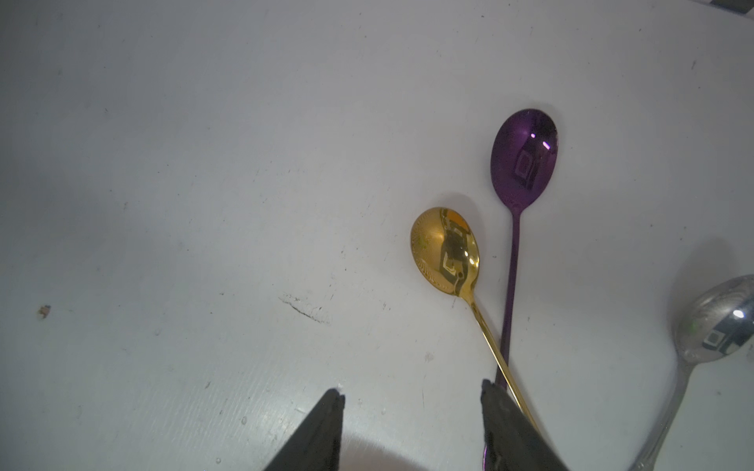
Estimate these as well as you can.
Q: Taking x as the pixel column, increasing rightward, which object would argmax over x return: the silver spoon @ (697, 345) or the purple spoon @ (524, 149)?
A: The silver spoon
Q: Copying the photo's arrangement of the silver spoon @ (697, 345) and the purple spoon @ (524, 149) onto a shelf, which side would the purple spoon @ (524, 149) occupy, right or left?
A: Left
Q: If objects in the photo were listed from top to bottom, which of the gold spoon @ (443, 242) or the purple spoon @ (524, 149) would come earlier?
A: The purple spoon
Q: Measuring distance in pixels from the image's bottom edge, which of the silver spoon @ (697, 345) or the gold spoon @ (443, 242) is closer?
A: The silver spoon
Q: If rows were numbered upward starting from the bottom edge, which of the purple spoon @ (524, 149) or the silver spoon @ (697, 345) would be in a higher-numbered row?
A: The purple spoon
